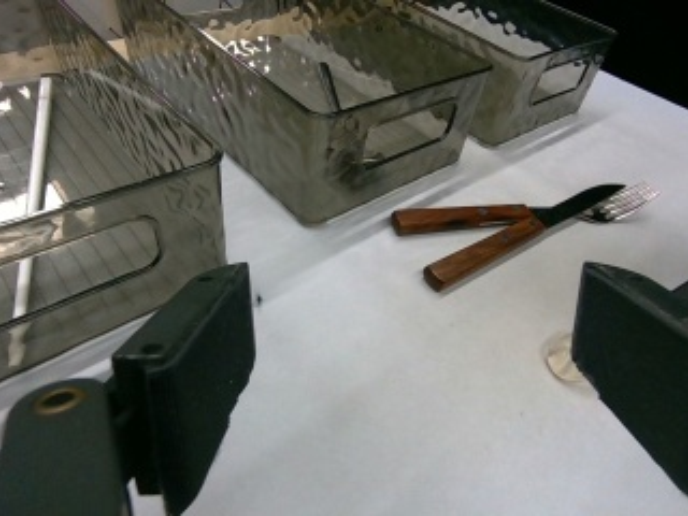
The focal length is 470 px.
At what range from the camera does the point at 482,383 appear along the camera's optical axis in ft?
0.731

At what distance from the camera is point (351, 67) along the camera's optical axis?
1.369 ft

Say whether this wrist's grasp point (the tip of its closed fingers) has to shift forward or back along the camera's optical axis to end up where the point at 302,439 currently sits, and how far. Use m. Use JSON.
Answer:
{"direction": "forward", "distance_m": 0.083}

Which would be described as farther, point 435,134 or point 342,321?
point 435,134

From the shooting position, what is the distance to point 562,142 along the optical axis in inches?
15.89

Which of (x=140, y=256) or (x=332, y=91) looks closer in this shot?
(x=140, y=256)

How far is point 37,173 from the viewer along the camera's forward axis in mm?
290

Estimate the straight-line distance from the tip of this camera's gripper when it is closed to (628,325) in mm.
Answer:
47

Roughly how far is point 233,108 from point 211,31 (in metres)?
0.196

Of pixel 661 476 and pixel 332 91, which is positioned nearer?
pixel 661 476

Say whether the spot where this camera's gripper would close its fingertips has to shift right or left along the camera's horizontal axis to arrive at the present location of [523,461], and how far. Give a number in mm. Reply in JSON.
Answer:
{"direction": "right", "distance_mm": 60}

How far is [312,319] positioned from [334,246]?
0.184ft

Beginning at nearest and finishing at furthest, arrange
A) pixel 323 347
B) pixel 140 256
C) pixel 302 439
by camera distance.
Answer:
pixel 302 439
pixel 323 347
pixel 140 256

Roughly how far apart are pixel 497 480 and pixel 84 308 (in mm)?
187

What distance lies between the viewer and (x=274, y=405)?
8.10 inches

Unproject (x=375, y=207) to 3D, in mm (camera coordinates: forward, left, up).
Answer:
(309, -21, 33)

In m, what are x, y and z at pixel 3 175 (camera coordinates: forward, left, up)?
(0.289, 0.201, 0.049)

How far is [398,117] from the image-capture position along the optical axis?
27.2 cm

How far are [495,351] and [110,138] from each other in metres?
0.283

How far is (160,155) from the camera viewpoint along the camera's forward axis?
0.867 feet

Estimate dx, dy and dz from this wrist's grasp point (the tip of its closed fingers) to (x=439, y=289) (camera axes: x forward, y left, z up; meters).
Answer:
(0.146, -0.036, -0.010)

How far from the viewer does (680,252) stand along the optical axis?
311 millimetres

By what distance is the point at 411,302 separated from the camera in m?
0.255

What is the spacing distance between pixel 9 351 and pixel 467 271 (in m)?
0.217

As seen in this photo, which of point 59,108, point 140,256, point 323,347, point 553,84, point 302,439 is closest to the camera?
point 302,439

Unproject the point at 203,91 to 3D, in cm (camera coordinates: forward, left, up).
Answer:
(32.0, 9.4, 11.2)
